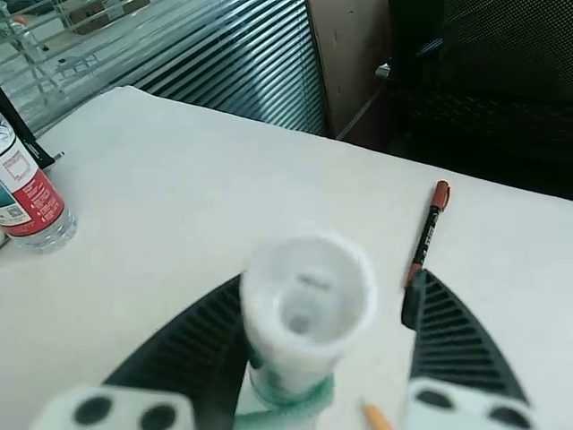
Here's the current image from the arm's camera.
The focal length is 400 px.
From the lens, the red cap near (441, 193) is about 16 inches away.
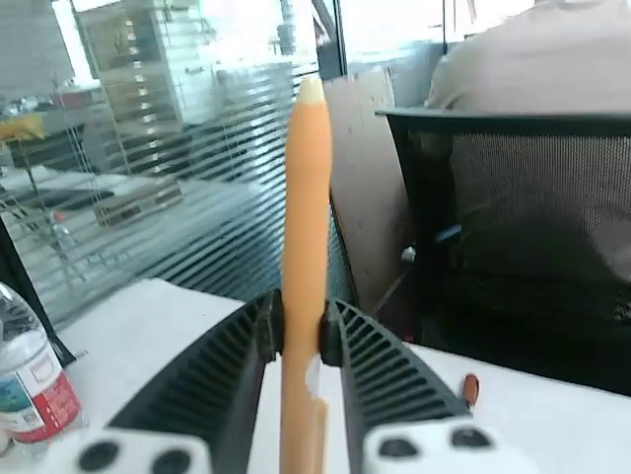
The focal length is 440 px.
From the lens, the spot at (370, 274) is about 48 inches away.
